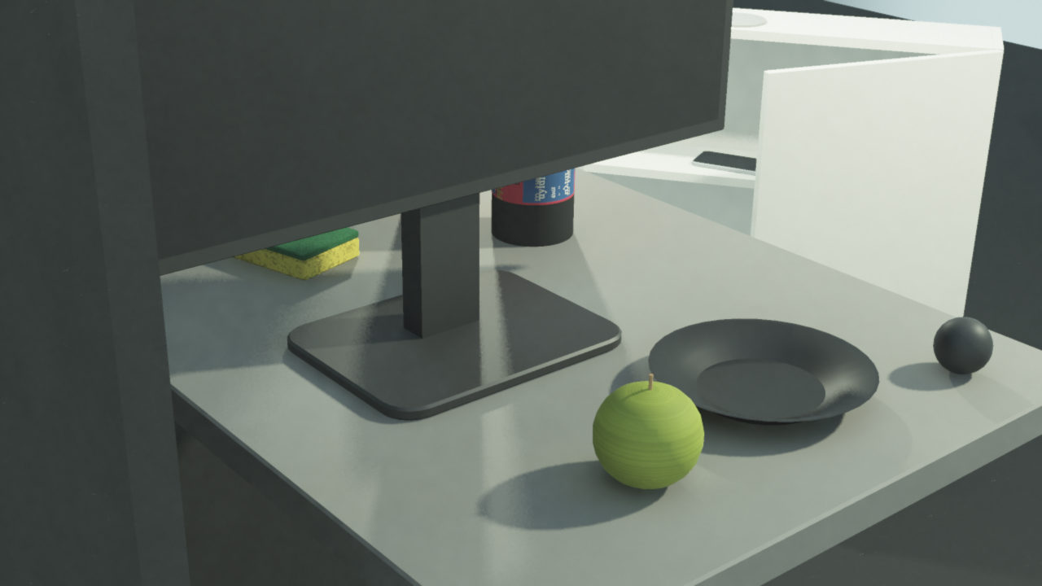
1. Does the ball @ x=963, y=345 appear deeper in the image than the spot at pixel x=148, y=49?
Yes.
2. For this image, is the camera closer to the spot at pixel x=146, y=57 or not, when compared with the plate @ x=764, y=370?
Yes.
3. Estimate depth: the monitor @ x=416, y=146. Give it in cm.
Roughly 100.5 cm.
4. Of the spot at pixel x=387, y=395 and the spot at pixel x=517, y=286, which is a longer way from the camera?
The spot at pixel x=517, y=286.
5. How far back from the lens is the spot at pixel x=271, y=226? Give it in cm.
Roughly 94.9 cm.
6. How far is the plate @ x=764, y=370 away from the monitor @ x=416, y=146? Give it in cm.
Roughly 30.5 cm.
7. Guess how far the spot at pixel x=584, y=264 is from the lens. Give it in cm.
Roughly 124.6 cm.
